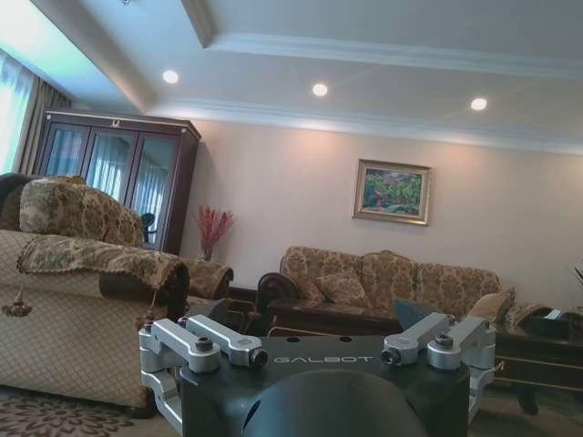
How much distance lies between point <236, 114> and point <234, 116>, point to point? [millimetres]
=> 28
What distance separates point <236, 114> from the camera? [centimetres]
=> 388
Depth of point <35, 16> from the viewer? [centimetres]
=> 250
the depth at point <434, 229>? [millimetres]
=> 3574
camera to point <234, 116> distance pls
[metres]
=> 3.88
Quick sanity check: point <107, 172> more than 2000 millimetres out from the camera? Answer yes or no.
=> Yes.
